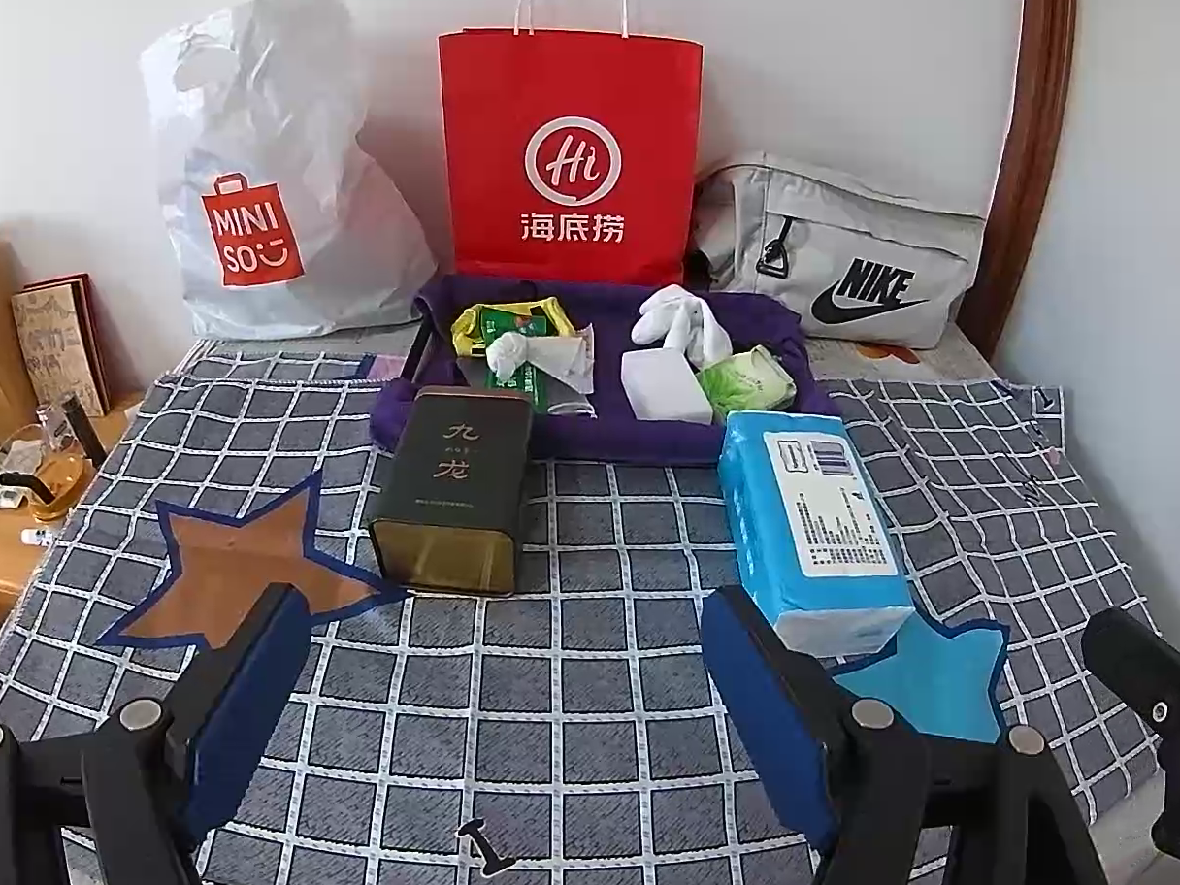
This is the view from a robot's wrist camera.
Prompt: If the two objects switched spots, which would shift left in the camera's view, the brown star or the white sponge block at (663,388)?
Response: the white sponge block

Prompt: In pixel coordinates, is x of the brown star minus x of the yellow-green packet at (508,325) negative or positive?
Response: negative

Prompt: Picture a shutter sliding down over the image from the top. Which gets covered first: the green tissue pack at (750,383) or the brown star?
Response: the green tissue pack

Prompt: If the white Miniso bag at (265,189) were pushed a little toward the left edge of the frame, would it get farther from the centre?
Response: yes

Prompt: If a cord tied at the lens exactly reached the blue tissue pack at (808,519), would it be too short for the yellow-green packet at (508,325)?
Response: yes

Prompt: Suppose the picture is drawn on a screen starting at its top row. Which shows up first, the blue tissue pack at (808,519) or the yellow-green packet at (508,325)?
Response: the yellow-green packet

